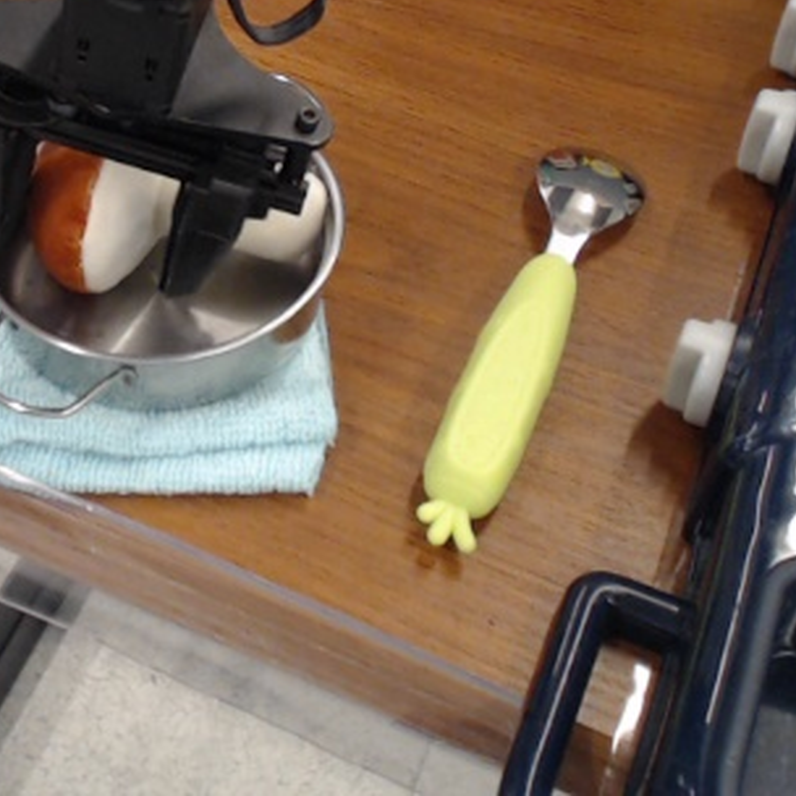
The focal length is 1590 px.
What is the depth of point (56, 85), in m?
0.373
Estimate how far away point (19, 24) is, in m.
0.383
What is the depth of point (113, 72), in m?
0.364
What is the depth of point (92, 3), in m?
0.350
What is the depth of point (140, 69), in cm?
36.1
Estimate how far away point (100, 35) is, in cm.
35.7
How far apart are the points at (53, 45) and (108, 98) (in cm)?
2.1
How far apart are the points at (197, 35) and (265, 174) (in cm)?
3.8
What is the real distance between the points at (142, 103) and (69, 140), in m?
0.033
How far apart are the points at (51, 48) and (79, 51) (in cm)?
1.9
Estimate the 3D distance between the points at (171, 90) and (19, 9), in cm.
4.7
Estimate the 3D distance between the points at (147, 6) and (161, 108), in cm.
3.1
